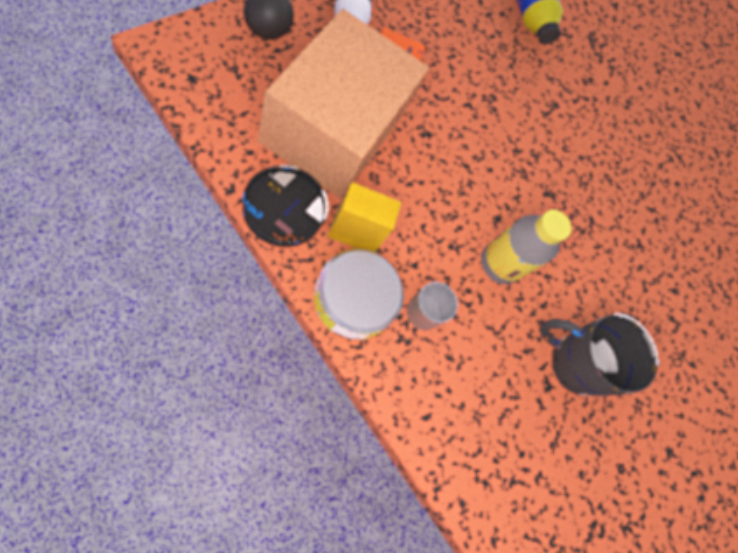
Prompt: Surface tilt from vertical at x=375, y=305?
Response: 90 deg

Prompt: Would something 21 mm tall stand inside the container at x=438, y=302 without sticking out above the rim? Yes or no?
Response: Yes

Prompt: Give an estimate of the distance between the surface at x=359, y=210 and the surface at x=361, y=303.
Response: 87 mm

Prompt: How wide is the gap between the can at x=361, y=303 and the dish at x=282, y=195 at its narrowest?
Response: 32 mm

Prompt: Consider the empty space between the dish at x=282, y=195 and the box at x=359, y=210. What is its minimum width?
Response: 8 mm

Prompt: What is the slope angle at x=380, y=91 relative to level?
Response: 0 deg

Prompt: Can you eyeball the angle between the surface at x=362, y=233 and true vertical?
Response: 0 deg

